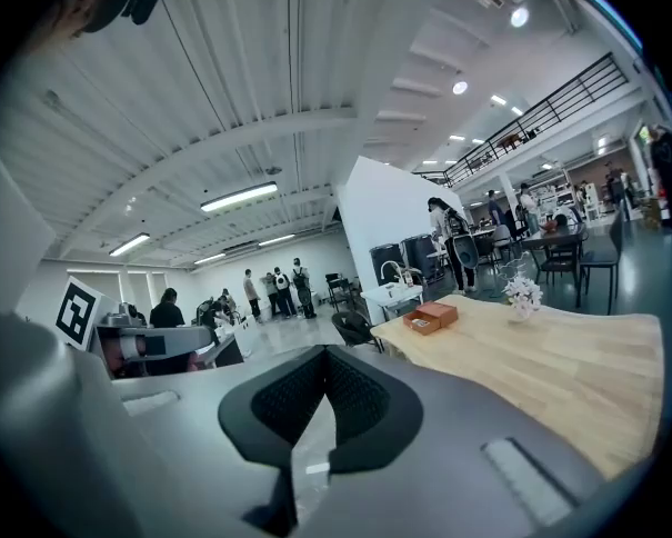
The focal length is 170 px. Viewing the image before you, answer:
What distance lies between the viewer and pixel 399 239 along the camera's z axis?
370.2 cm

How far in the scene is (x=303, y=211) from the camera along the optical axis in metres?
4.387

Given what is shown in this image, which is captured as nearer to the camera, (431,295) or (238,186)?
(238,186)

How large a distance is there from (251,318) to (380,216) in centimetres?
407.7

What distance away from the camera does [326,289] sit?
5673mm

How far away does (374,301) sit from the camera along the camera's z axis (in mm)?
1739

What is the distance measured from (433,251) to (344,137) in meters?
2.820

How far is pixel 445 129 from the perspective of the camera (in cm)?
486.6

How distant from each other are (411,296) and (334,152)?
2.276 m

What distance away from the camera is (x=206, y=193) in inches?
82.19

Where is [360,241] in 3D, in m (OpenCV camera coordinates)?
(0.447, -0.496, 3.025)

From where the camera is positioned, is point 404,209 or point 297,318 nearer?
point 404,209

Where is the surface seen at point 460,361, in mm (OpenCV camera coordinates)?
(506, 377, 550)

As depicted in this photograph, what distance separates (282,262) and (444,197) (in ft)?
18.355

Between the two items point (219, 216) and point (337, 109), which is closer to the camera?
point (337, 109)

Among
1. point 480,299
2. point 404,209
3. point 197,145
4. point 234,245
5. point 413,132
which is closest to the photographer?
point 197,145

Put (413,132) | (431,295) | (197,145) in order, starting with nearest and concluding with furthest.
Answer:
(197,145), (431,295), (413,132)

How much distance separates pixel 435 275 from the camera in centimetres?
331.8

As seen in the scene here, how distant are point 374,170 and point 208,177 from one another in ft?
12.172

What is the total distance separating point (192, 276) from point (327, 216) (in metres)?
5.355

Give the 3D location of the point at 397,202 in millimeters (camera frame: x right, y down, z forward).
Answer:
(1509, -1615, 3848)

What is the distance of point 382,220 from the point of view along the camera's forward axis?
3651mm

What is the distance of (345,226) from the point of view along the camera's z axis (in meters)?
3.033
